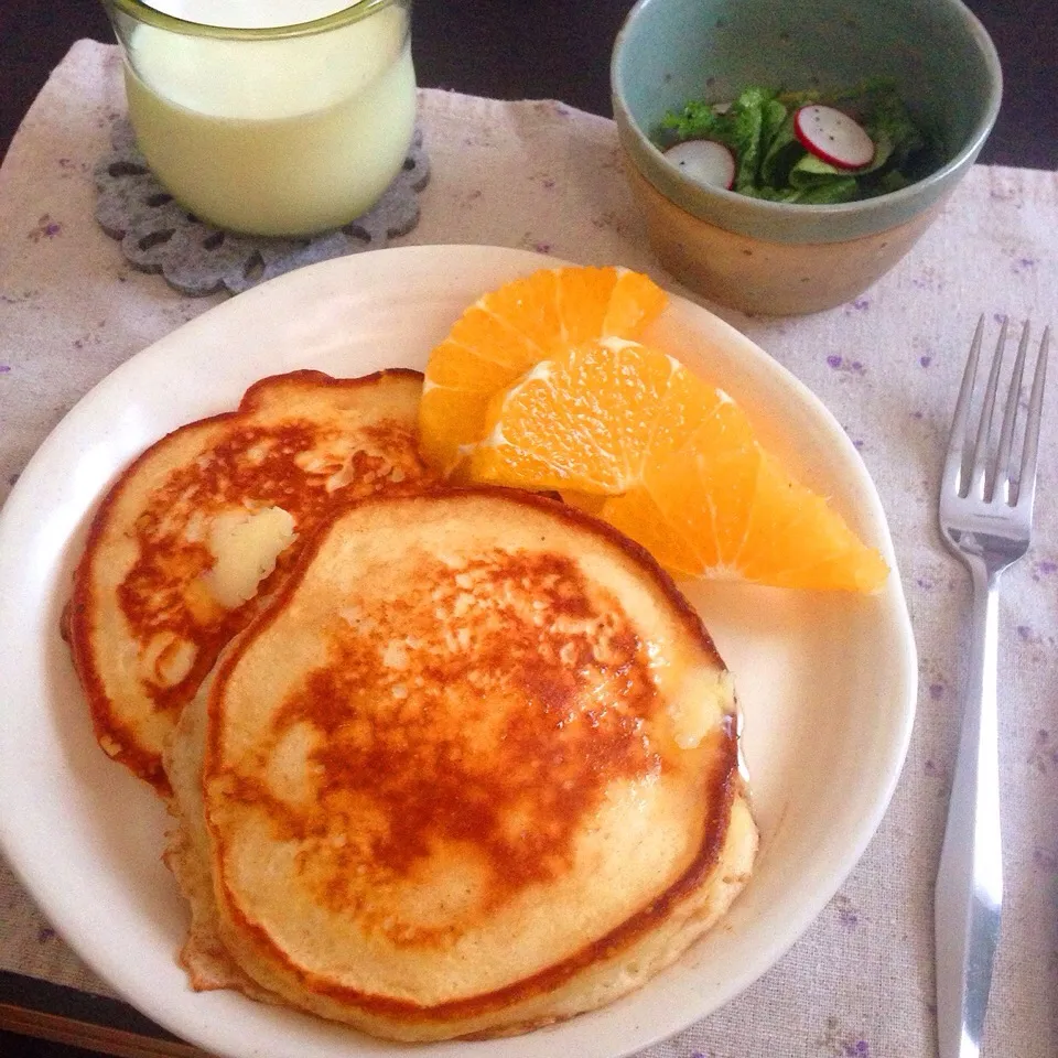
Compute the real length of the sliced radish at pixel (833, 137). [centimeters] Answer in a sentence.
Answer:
In real life, the sliced radish at pixel (833, 137) is about 2.5 centimeters long.
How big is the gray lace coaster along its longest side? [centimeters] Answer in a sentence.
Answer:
The actual length of the gray lace coaster is close to 9.2 centimeters.
